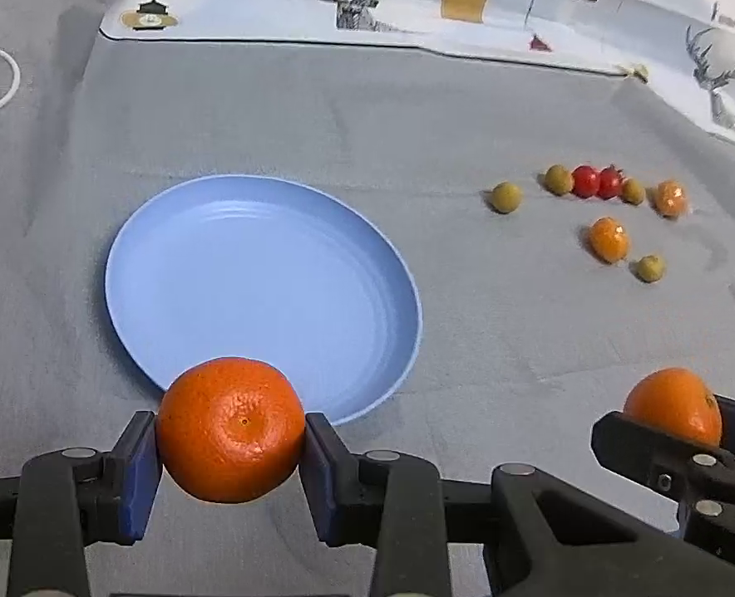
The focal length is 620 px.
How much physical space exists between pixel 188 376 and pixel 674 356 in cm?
47.7

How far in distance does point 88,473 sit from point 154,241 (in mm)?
310

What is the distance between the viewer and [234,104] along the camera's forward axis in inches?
20.54

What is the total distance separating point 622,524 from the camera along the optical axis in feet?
0.276

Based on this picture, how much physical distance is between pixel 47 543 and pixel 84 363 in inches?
10.75

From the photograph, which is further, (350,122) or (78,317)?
(350,122)

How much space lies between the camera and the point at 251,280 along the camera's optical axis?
39.9 cm

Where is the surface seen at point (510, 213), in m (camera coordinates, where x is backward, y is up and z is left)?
(-0.540, 0.074, -0.129)

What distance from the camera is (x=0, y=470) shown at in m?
0.216

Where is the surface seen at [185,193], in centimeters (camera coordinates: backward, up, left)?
(-40.4, 7.2, 12.2)

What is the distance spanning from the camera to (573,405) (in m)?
0.429

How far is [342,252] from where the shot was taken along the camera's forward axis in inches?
17.08

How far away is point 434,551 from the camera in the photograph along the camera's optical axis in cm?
7.6

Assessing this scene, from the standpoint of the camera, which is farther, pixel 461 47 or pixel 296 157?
pixel 461 47

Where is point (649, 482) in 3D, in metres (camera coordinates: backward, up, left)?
(-0.174, -0.056, -0.091)

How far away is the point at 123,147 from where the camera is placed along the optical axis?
1.455ft

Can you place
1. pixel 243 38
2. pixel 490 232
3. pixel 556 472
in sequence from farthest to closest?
pixel 243 38 → pixel 490 232 → pixel 556 472

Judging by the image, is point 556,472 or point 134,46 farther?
point 134,46

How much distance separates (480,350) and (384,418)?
99 mm

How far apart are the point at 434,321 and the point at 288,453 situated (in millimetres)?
312

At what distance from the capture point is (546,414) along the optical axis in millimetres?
417

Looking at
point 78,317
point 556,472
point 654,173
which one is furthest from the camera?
point 654,173

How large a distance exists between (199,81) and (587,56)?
53.0cm
